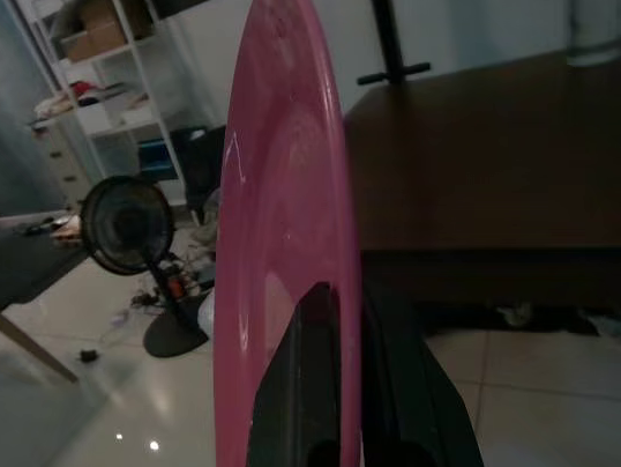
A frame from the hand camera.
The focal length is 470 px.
The spot at pixel <253, 331> is how far from the camera in m?
Answer:
about 0.198 meters
The spot at pixel <294, 201> is how far from the camera in m?
Answer:
about 0.155 meters
The spot at pixel <409, 94> is how far from the camera in m?
Answer:
about 0.909 meters
The spot at pixel <524, 319> is how far from the camera in m?
Answer:
about 1.083 meters
The spot at pixel <337, 393> is how far from the camera in m?
Answer:
about 0.071 meters
The spot at pixel <268, 88> is how far from the camera in m?
Answer:
about 0.158 meters
Next, the distance between the spot at pixel <409, 94> and the spot at pixel <391, 308>. (Unit: m)
Answer:
about 0.887 meters
